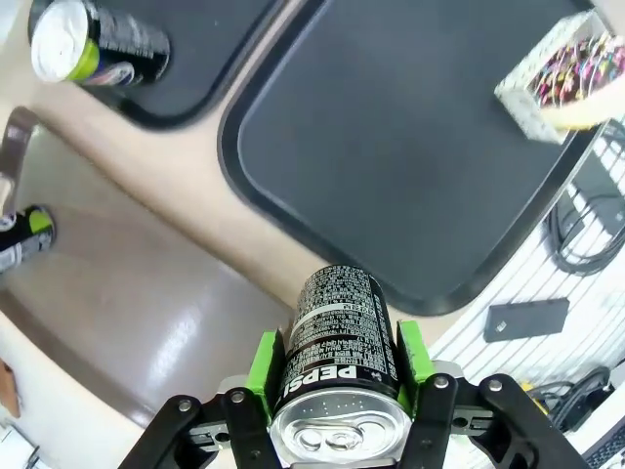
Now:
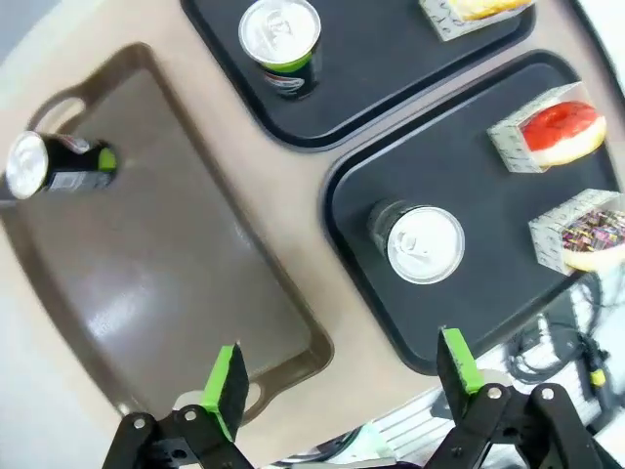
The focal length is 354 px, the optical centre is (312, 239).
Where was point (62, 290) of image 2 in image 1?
[69, 346]
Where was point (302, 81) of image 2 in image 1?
[132, 66]
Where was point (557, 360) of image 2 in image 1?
[611, 238]
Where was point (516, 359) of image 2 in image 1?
[560, 253]
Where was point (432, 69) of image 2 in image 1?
out of view
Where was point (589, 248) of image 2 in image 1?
[577, 96]
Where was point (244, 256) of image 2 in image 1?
[186, 256]
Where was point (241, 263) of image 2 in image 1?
[186, 264]
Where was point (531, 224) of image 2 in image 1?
[498, 91]
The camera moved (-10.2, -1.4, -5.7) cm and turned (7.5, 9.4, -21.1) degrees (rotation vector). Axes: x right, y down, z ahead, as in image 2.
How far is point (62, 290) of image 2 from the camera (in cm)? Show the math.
In image 1: (69, 346)
Lens distortion: too large to triangulate
Depth ≈ 35.3 cm
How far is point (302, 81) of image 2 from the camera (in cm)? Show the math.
In image 1: (132, 66)
Lens distortion: too large to triangulate
Depth ≈ 25.6 cm
